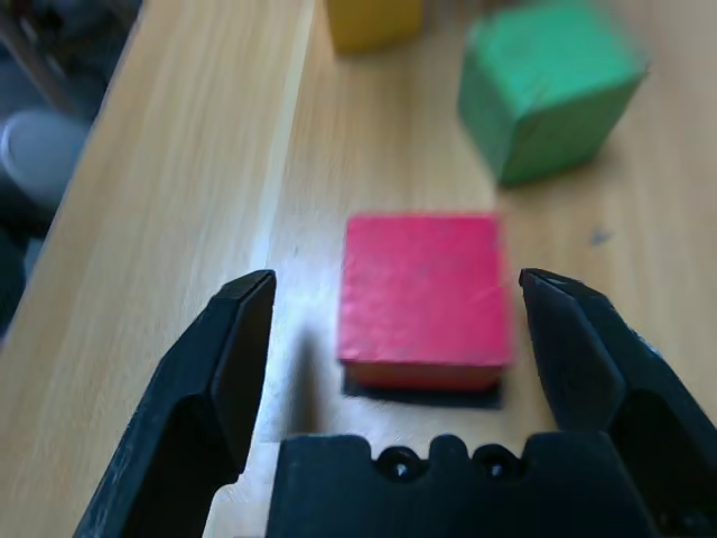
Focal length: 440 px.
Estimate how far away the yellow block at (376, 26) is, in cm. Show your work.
Physical size ~ 4.3 cm
Endpoints: (329, 26), (421, 26)
Apparent size = 421 - 329 = 92 px
Distance from the camera = focal length * physical size / apparent size = 440 * 4.3 / 92 = 20.6 cm
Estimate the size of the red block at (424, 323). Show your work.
Physical size ~ 5.0 cm
Endpoints: (424, 215), (424, 389)
Apparent size = 389 - 215 = 174 px
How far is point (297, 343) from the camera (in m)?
0.148
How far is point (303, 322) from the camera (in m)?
0.151
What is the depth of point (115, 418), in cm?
14.2
